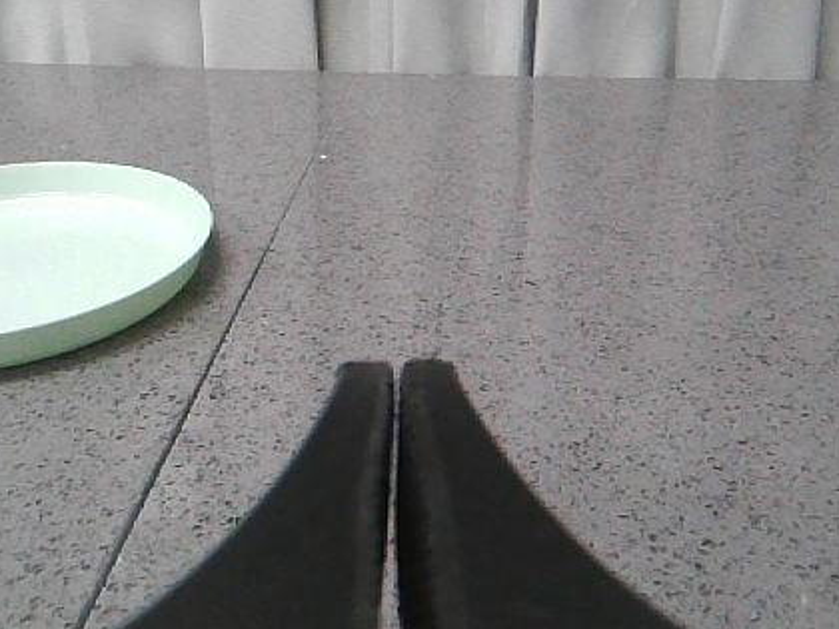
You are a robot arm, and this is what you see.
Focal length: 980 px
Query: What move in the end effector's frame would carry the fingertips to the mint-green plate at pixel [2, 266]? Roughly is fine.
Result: 0.18 m to the left, then 0.12 m down, then 0.30 m forward.
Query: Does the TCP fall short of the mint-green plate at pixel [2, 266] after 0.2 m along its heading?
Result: Yes.
